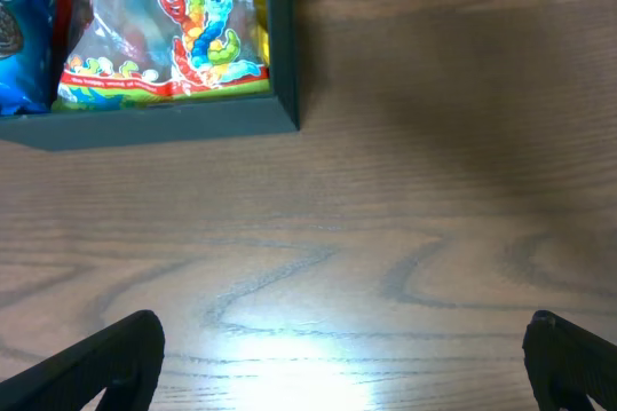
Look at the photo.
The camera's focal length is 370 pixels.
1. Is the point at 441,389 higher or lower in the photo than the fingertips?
lower
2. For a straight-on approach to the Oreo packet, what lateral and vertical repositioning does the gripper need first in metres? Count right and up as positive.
[-0.192, +0.075]
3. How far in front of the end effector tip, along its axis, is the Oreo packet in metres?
0.167
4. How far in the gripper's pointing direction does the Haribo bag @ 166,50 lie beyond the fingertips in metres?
0.169
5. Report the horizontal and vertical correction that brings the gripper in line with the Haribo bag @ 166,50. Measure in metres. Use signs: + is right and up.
[-0.107, +0.063]
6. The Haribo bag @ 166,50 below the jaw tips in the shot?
no
